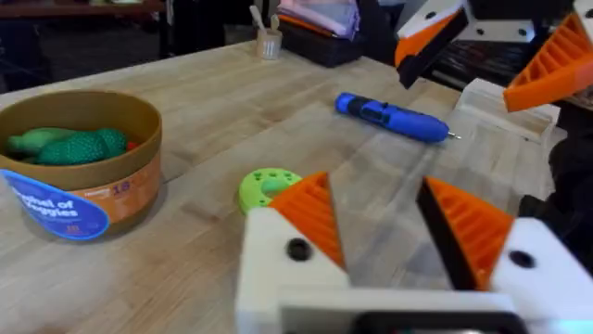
(1) Give me a length estimate for the blue screwdriver. Measure in cm. Number only.
Solution: 21.2
(2) is the blue screwdriver thinner than 3 centimeters across
Yes or no?
Solution: no
(3) Quick one: the blue screwdriver or the dark green vegetable, which is farther out from the camera?
Solution: blue screwdriver
